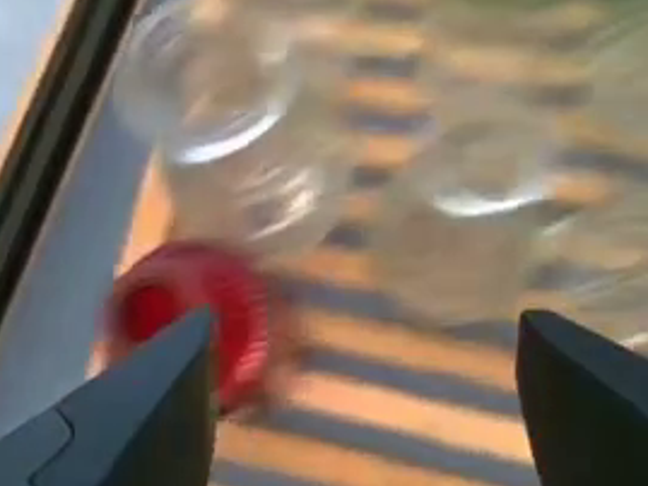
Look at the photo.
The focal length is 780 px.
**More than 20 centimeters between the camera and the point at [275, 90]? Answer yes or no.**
yes

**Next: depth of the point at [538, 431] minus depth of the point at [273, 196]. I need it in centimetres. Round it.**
approx. -24 centimeters

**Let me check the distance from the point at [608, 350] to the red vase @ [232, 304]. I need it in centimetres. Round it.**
approx. 21 centimeters

